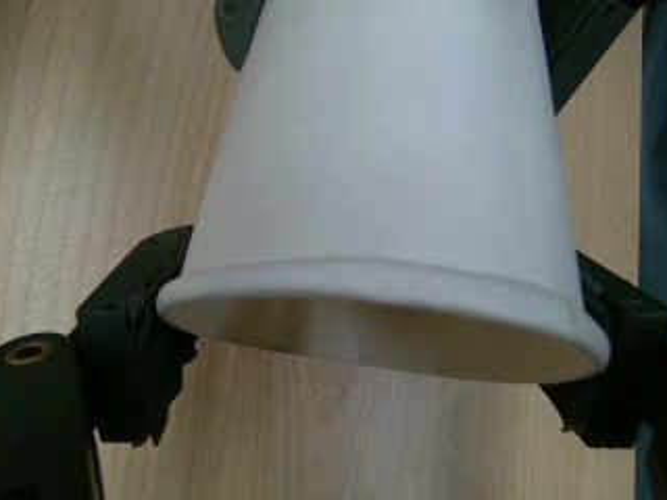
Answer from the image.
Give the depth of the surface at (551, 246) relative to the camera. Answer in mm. 64 mm
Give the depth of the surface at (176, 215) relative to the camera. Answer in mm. 140 mm
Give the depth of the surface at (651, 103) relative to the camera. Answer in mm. 241 mm
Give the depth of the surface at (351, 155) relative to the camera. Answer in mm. 62 mm
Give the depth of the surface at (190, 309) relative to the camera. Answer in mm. 69 mm
